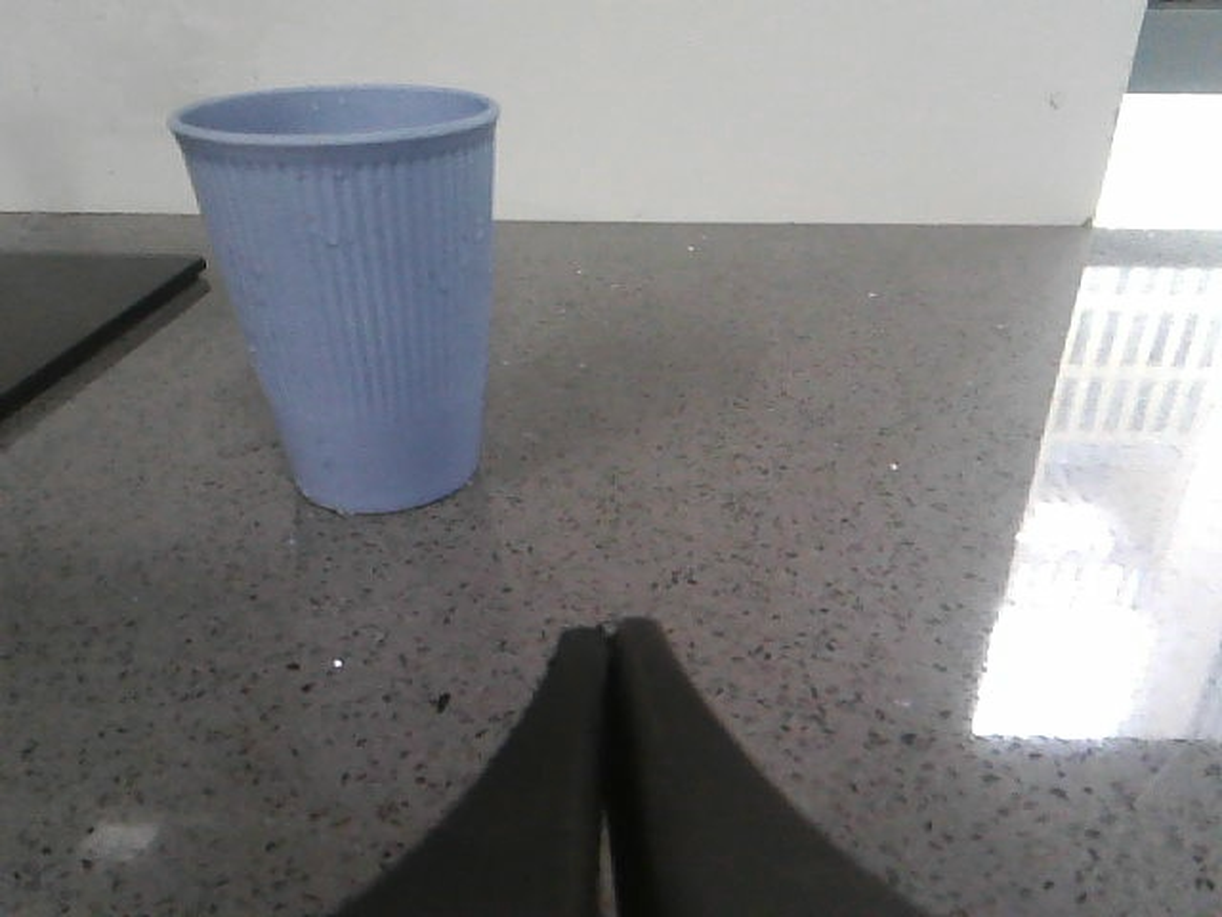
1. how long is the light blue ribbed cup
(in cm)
roughly 12.5 cm
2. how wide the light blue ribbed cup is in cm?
roughly 6.8 cm
